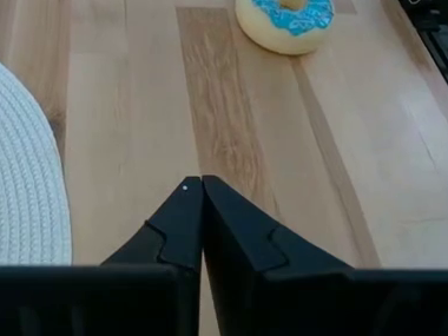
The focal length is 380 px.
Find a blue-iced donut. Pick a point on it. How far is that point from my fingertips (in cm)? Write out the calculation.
Where the fingertips would meet: at (204, 196), depth: about 11.0 cm
Blue-iced donut: at (282, 6), depth: about 31.8 cm
Ahead = object depth - fingertip depth = 31.8 - 11.0 = 20.8 cm
Right of the fingertips: about 8.4 cm
Down from the fingertips: about -12.1 cm
Distance = sqrt(ahead^2 + right^2 + down^2) = sqrt(20.8^2 + 8.4^2 + (-12.1)^2) = 25.5 cm
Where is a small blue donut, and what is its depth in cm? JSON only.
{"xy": [298, 22], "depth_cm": 30.2}
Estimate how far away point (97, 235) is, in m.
0.221
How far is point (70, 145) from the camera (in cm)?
24.8
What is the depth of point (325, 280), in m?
0.039
